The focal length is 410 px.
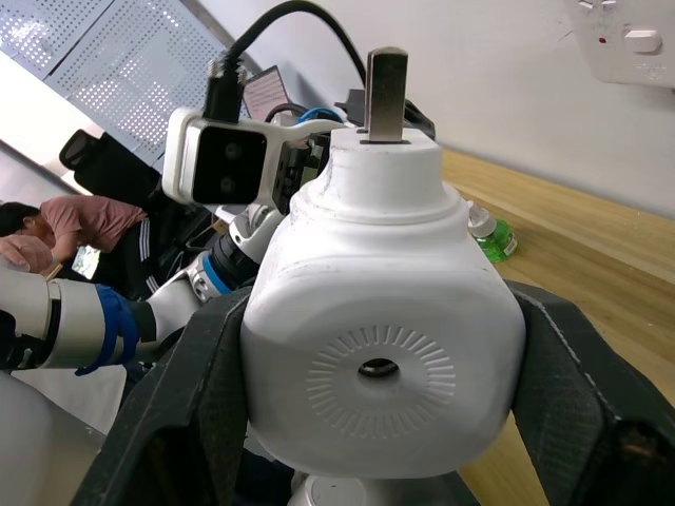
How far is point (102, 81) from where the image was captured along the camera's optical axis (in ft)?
3.438

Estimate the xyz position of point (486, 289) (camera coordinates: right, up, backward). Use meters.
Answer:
(0.026, -0.007, -0.073)

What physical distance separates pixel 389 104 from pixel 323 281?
3.7 centimetres

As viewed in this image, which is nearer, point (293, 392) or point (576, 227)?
point (293, 392)

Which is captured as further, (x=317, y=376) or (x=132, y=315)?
(x=132, y=315)

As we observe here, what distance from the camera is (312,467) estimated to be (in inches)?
3.52

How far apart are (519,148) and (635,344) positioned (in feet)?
0.931

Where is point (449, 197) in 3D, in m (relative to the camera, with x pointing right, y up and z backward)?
(0.022, 0.010, -0.081)

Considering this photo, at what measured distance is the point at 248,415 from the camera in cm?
8.6

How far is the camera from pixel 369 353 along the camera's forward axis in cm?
7.8

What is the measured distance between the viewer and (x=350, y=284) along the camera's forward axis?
71 mm

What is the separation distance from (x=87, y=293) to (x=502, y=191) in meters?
0.456

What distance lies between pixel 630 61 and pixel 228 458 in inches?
11.27

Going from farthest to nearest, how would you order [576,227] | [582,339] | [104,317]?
[576,227]
[104,317]
[582,339]

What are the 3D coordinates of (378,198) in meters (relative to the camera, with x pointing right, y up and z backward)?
(0.007, 0.009, -0.076)

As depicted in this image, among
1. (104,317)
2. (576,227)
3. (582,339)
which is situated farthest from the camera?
(576,227)

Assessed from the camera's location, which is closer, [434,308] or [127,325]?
[434,308]

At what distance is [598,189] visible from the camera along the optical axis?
0.445m

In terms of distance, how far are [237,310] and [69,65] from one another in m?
1.233

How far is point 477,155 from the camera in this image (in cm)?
60.0

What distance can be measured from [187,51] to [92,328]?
38.19 inches

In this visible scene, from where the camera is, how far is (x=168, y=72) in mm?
1078

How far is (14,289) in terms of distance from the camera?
289 mm
